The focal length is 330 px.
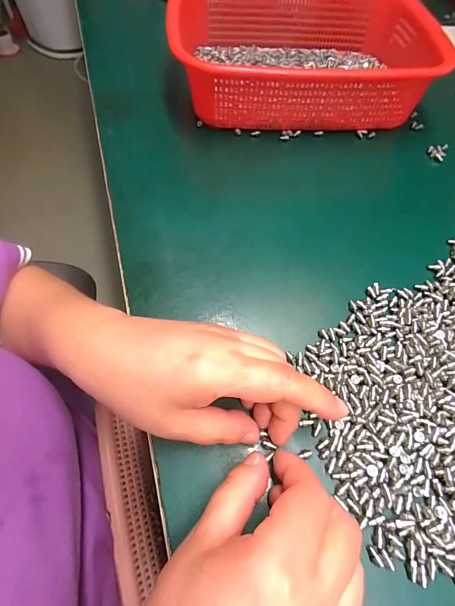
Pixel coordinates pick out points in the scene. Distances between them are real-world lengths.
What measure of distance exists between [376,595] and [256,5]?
1.892 feet

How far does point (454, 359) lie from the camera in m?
0.23

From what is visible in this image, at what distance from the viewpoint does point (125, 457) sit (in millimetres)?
357

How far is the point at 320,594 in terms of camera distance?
13.2 cm

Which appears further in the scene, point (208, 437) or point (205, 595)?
point (208, 437)

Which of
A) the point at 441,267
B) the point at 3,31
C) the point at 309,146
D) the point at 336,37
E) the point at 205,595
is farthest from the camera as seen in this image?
the point at 3,31

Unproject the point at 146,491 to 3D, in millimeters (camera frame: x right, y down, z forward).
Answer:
(-85, 201, 357)

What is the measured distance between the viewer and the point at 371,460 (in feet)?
0.65

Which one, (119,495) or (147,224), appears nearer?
(147,224)

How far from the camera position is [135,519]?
1.093 ft

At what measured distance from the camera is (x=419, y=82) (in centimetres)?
31.5

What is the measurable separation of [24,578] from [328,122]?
1.459 ft

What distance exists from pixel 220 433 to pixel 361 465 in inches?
3.51

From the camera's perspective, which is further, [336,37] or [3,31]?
[3,31]

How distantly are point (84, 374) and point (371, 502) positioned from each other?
181mm

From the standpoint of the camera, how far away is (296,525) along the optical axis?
14.3cm

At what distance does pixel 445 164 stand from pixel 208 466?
38.3cm

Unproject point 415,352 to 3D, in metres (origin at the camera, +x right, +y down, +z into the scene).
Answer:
(0.136, 0.036, 0.234)

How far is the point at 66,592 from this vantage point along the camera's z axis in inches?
8.15

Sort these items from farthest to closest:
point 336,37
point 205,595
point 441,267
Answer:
point 336,37
point 441,267
point 205,595

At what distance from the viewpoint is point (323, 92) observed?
0.32 metres

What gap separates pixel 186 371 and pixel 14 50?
2838 mm

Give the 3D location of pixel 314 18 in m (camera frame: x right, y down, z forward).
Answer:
(0.112, -0.364, 0.419)
